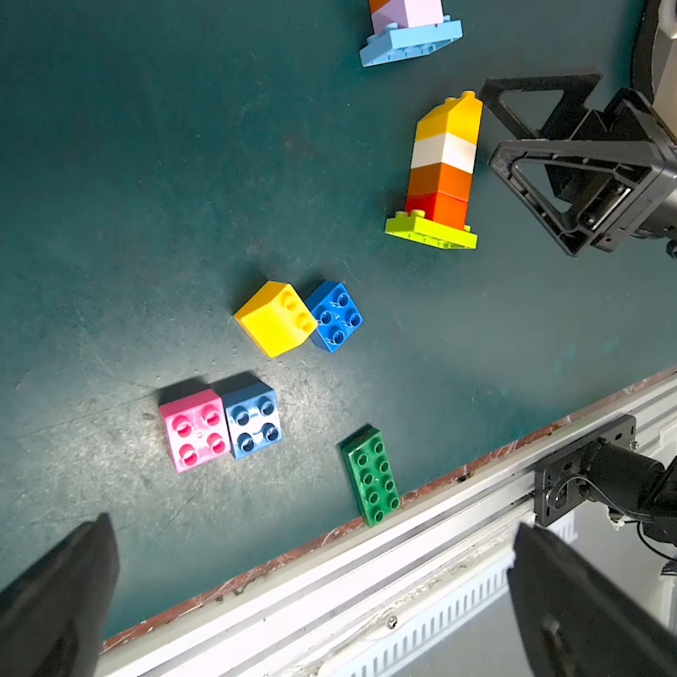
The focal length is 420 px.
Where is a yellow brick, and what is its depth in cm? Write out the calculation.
Location: (273, 316)
Edge pixels: (256, 294), (299, 345)
Apparent size = √((299 − 256)² + (345 − 294)²) = 67 px
Actual size ≈ 3.8 cm
Distance = focal length × actual size ÷ apparent size = 420 × 3.8 ÷ 67 = 23.8 cm
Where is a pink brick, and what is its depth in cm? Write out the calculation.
Location: (194, 420)
Edge pixels: (186, 397), (207, 461)
Apparent size = √((207 − 186)² + (461 − 397)²) = 67 px
Actual size ≈ 3.7 cm
Distance = focal length × actual size ÷ apparent size = 420 × 3.7 ÷ 67 = 23.2 cm
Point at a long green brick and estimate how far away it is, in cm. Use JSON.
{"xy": [365, 454], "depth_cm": 30.5}
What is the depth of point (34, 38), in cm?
18.7
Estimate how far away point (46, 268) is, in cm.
19.9
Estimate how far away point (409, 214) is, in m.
0.30
